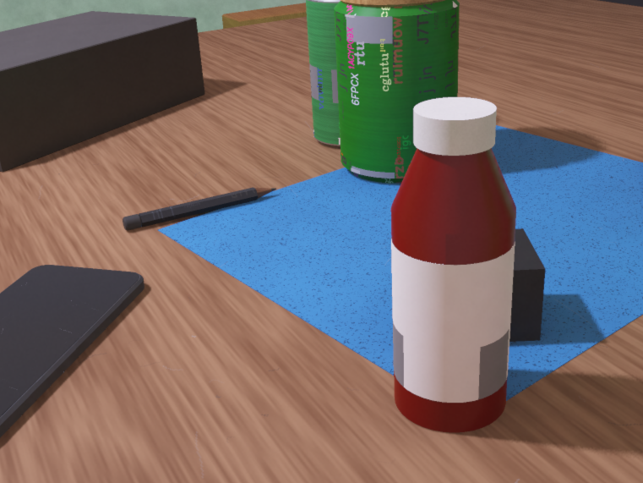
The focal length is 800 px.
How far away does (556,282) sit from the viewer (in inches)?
17.20

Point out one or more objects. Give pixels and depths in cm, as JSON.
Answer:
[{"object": "pencil", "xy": [193, 207], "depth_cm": 54.4}, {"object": "jar", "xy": [391, 72], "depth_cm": 54.2}, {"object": "bottle", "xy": [452, 271], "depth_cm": 29.6}]

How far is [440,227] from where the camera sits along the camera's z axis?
0.954 ft

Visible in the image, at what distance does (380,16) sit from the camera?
1.733 ft

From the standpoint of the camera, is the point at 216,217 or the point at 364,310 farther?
the point at 216,217

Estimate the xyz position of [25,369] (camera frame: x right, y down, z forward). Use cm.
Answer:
(-13.8, 5.9, 37.3)

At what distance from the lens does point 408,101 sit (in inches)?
21.66

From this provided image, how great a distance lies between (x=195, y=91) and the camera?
0.828 metres

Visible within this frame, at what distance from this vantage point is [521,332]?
1.260ft

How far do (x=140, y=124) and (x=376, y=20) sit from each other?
0.307 metres

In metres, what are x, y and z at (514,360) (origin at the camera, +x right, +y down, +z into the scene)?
(0.089, 0.055, 0.372)

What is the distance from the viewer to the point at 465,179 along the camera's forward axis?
0.289 meters

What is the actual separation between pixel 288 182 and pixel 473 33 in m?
0.559

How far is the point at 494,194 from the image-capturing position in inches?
11.54

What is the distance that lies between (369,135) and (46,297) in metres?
0.249

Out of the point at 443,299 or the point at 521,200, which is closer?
the point at 443,299

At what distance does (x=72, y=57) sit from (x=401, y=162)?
0.313m

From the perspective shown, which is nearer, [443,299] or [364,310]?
[443,299]
